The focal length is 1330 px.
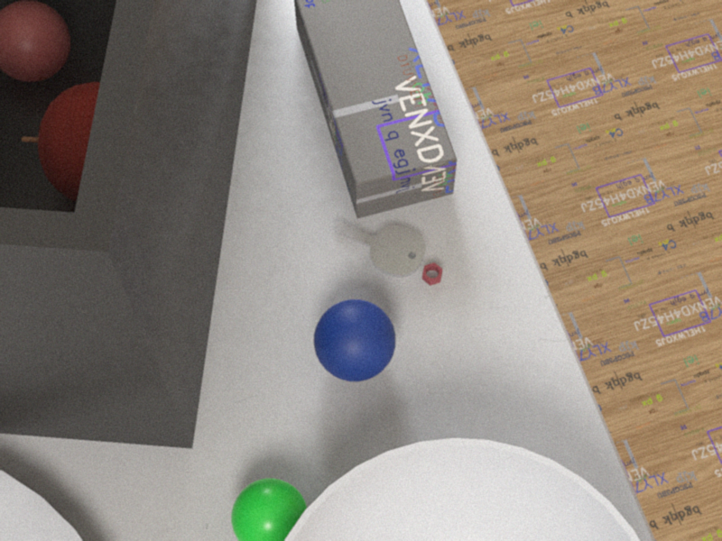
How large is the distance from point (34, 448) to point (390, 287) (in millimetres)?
192

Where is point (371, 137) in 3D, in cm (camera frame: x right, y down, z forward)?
(0.5, -6.7, 66.6)

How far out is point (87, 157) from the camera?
454mm

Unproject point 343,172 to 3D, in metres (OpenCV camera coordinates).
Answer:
(-0.009, -0.051, 0.696)

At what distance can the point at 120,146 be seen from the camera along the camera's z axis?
456mm

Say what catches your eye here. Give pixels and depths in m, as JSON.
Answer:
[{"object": "nut", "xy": [432, 268], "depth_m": 0.674}]

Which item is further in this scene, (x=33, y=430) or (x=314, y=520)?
(x=33, y=430)

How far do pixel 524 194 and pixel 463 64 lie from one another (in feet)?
0.634

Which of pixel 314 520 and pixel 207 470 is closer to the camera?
pixel 314 520

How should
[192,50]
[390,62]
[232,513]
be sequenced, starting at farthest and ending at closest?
1. [390,62]
2. [232,513]
3. [192,50]

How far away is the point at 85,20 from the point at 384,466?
12.80 inches

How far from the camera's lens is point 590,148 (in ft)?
5.190

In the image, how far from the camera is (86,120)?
2.103 ft

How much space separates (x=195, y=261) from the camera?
0.608 metres

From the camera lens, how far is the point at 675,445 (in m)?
1.427

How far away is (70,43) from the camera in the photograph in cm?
73.4

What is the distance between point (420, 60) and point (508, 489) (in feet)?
0.752

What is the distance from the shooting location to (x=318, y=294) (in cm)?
67.2
